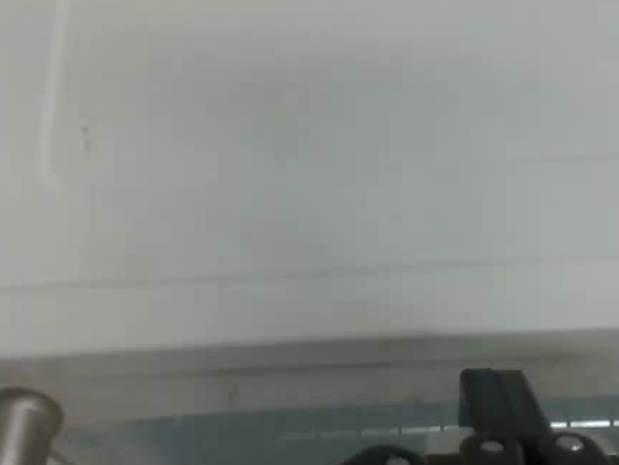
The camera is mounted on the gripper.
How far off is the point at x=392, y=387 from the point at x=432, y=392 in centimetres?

1.3 centimeters.

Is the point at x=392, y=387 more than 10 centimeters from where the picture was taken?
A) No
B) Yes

B) Yes

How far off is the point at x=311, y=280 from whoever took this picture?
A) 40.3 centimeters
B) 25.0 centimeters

B) 25.0 centimeters

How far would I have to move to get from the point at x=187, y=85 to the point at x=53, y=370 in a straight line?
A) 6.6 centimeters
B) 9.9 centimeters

B) 9.9 centimeters

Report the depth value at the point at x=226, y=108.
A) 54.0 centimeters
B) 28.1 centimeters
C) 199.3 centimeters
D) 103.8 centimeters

B) 28.1 centimeters

